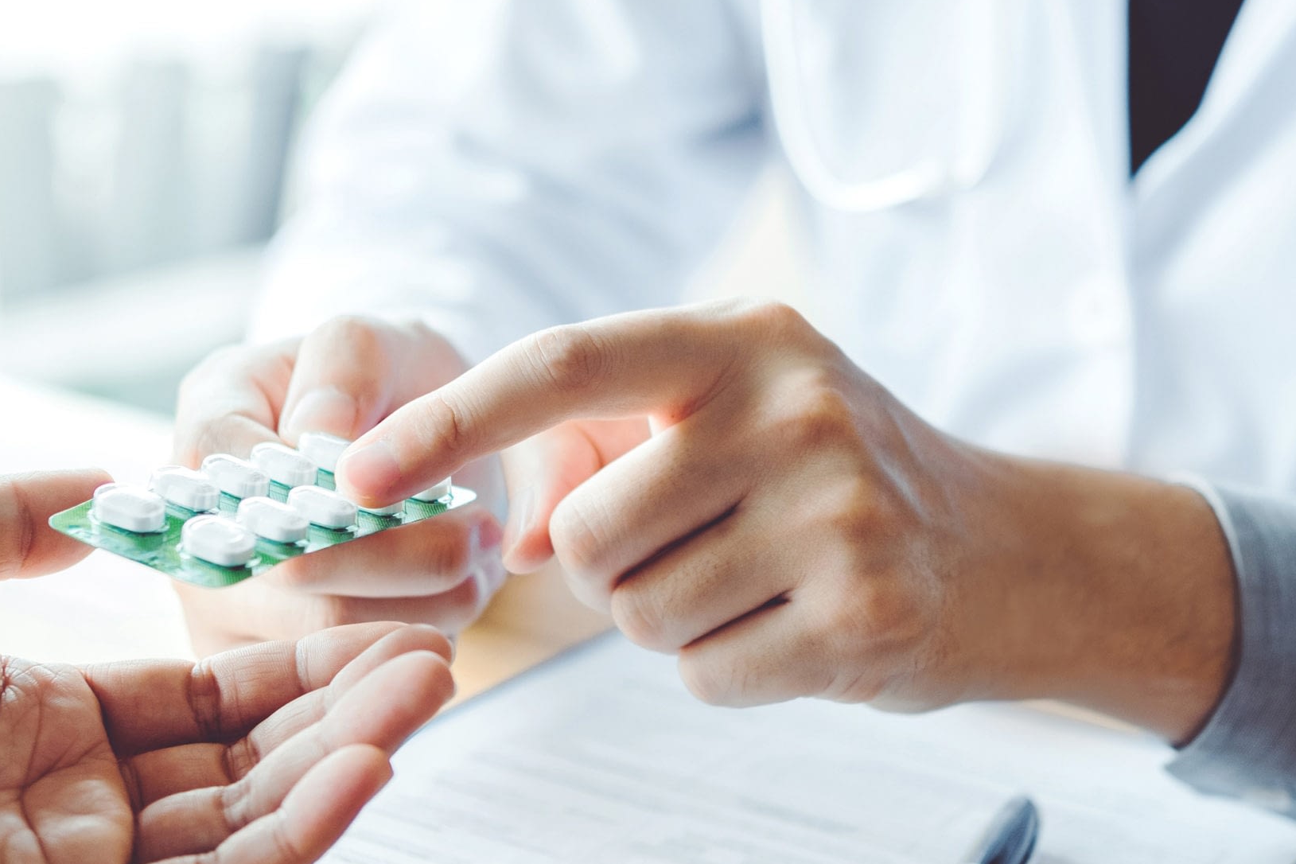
**Question:** What's the z-distance of the green blister pack from the camera?
**Answer:** about 39.0 centimetres

